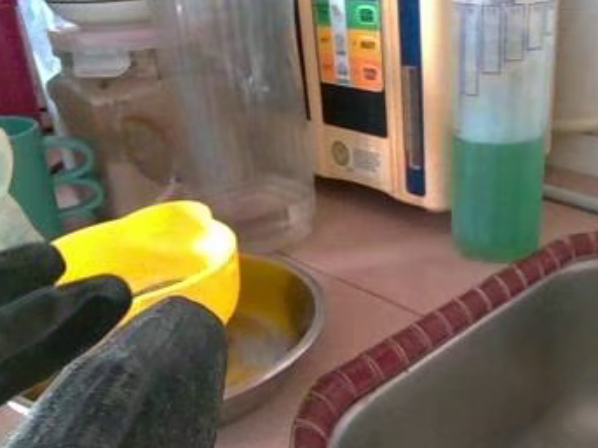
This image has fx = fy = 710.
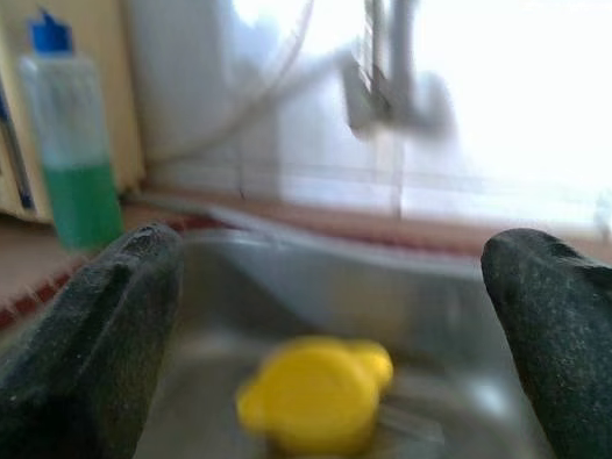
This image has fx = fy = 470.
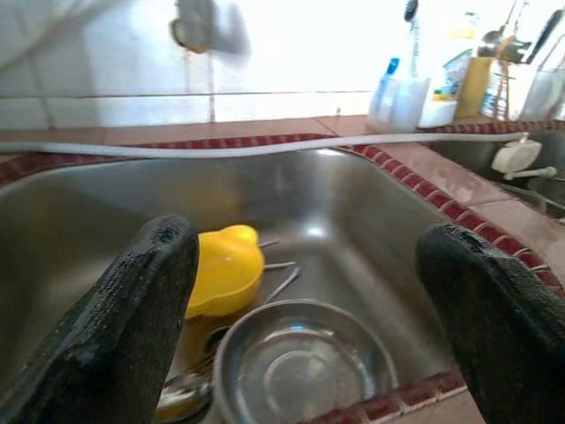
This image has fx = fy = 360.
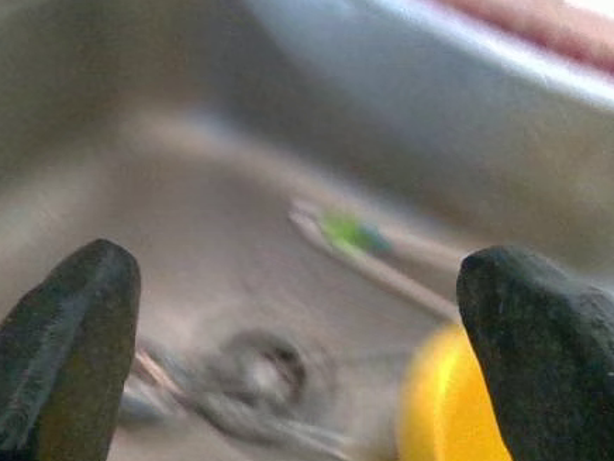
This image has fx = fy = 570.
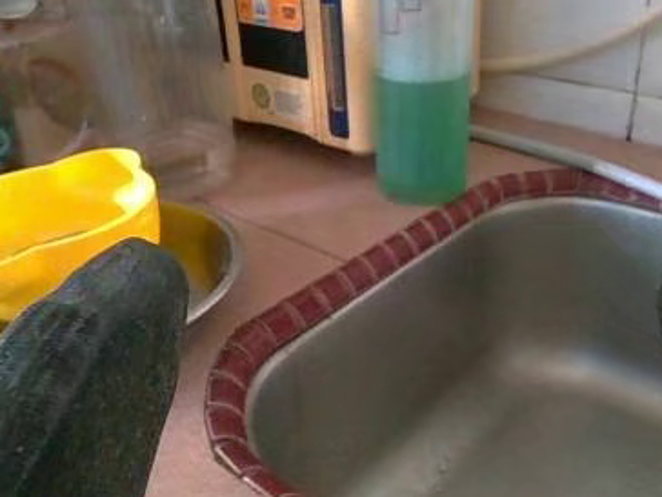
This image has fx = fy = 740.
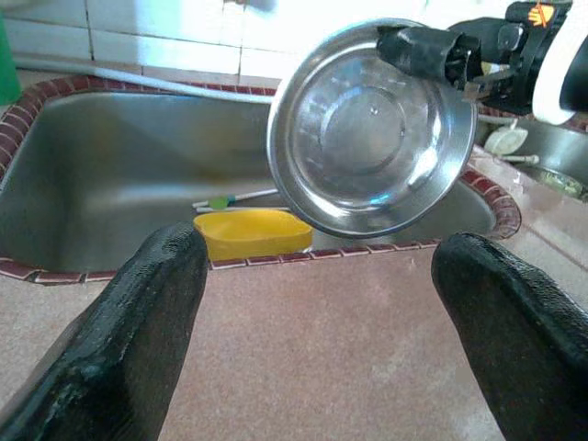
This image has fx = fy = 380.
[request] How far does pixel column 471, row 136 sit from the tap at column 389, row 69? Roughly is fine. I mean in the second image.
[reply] 10 cm.
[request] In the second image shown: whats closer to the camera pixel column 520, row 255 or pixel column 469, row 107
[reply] Pixel column 520, row 255.
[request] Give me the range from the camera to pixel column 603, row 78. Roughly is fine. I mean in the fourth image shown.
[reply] 28 cm.
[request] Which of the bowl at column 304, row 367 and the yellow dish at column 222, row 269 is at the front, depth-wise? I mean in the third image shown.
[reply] The bowl.
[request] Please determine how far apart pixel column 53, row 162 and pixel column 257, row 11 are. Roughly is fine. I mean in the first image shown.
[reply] 17 cm.
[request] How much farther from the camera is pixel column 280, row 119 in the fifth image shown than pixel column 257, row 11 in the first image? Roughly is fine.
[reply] 8 cm.
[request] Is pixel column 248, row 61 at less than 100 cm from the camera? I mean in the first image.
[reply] Yes.
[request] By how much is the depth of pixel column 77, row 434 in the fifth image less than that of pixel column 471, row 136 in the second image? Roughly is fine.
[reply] 38 cm.
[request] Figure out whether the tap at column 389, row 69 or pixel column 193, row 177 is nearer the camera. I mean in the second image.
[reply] The tap at column 389, row 69.
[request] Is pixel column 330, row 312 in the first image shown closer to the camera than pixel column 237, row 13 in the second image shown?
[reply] Yes.
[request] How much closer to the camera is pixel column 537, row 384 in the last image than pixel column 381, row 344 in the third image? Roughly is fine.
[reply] 28 cm.
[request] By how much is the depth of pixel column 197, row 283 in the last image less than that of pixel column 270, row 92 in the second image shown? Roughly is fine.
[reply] 40 cm.
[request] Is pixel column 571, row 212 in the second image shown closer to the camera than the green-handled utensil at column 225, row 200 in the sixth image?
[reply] Yes.
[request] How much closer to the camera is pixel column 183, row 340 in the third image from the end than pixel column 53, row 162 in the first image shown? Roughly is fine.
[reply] 20 cm.
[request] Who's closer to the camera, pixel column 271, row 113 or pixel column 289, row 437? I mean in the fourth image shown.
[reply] Pixel column 289, row 437.
